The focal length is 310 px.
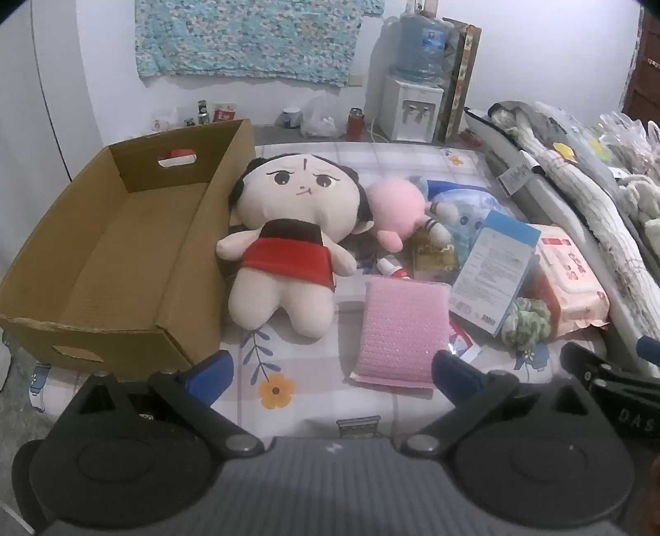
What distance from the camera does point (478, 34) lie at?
46.72 inches

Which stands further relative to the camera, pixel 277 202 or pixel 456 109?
pixel 456 109

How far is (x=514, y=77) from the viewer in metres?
1.453

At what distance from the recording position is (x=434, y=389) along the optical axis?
277mm

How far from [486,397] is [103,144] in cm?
163.3

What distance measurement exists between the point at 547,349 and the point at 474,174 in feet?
1.352

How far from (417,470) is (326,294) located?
26.2 centimetres

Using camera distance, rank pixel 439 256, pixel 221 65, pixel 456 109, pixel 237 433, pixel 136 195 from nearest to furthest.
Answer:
pixel 237 433 → pixel 439 256 → pixel 136 195 → pixel 221 65 → pixel 456 109

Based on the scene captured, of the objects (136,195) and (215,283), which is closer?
(215,283)

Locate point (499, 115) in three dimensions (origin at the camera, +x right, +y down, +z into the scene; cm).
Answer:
(39.2, -39.0, 57.9)

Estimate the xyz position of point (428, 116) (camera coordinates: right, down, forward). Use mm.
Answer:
(552, -956, 1572)

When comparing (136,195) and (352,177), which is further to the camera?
(136,195)

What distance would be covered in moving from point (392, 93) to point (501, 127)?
1.235 meters

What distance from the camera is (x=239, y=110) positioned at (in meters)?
1.644

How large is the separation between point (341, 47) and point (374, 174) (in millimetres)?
1445

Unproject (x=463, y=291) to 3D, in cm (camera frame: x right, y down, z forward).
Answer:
(14.4, 1.4, 32.4)

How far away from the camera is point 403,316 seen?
0.286 metres

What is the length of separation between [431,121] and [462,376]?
1859mm

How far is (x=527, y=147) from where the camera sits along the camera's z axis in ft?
1.583

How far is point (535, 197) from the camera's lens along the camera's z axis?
468 millimetres

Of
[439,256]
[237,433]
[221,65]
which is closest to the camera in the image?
[237,433]

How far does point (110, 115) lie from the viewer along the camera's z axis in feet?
3.392

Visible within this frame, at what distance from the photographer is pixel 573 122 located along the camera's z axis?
534mm
